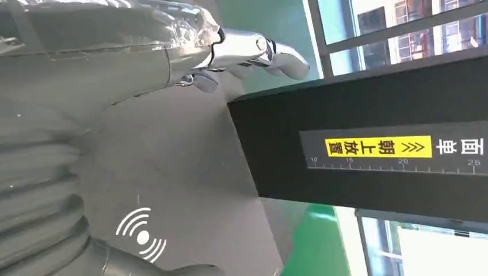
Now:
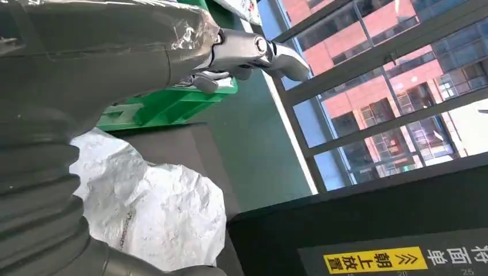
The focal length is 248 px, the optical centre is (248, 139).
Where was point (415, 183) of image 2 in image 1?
[455, 64]
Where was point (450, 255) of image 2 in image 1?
[462, 145]
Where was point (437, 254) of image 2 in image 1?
[448, 144]
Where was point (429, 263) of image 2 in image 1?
[435, 152]
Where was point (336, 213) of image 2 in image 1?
[348, 96]
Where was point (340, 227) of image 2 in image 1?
[349, 112]
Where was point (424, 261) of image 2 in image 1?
[430, 150]
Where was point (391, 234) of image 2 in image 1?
[404, 121]
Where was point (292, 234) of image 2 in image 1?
[296, 116]
